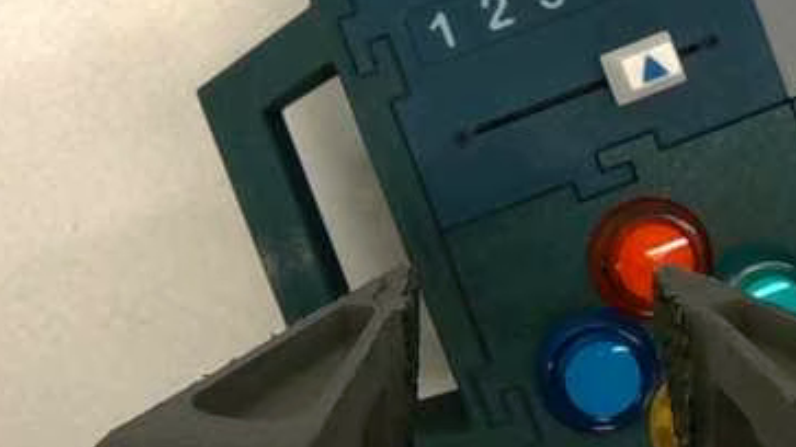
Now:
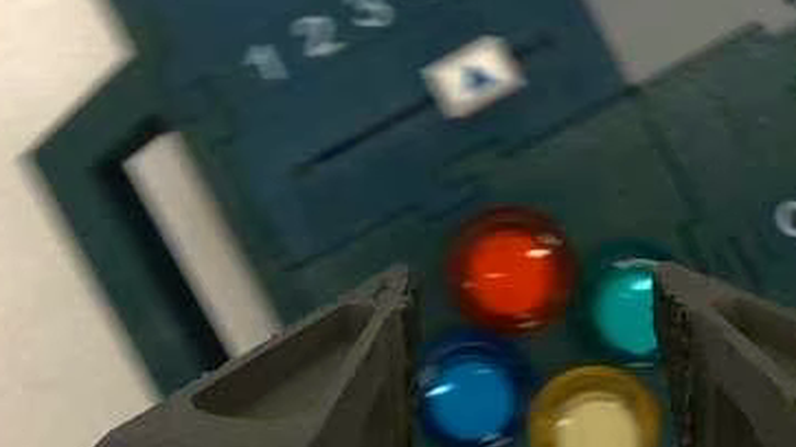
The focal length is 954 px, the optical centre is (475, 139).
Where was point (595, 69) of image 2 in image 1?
[759, 75]
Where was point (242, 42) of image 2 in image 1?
[427, 7]
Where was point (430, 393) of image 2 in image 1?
[562, 371]
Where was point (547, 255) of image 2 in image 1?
[685, 248]
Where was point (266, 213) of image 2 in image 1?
[424, 174]
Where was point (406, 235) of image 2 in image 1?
[556, 212]
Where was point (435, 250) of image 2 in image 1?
[582, 231]
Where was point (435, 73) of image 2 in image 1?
[614, 59]
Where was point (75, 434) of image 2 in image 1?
[166, 375]
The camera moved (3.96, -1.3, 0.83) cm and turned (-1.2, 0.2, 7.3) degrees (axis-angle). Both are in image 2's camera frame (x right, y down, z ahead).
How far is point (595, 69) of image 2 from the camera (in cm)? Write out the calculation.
In image 1: (759, 75)
Lens distortion: small
With the camera's turn undone = (759, 75) rotated by (1.2, -0.2, -7.3) degrees = (744, 20)
Shift in x = 744 − 595 = 149 px
Pixels from centre = 744 − 475 = 269 px
Depth = (focal length × move right − pixels from centre × move ahead) / shift = (954 × 3.96 − 269 × 0.83) / 149 = (3777.84 − 223.27) / 149 = 3554.57 / 149 = 23.9 cm
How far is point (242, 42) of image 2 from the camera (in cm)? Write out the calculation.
In image 1: (427, 7)
Lens distortion: small
With the camera's turn undone = (427, 7) rotated by (1.2, -0.2, -7.3) degrees = (406, -6)
Shift in x = 406 − 242 = 164 px
Pixels from centre = 406 − 475 = -69 px
Depth = (focal length × move right − pixels from centre × move ahead) / shift = (954 × 3.96 − (-69) × 0.83) / 164 = (3777.84 − (-57.27)) / 164 = 3835.11 / 164 = 23.4 cm
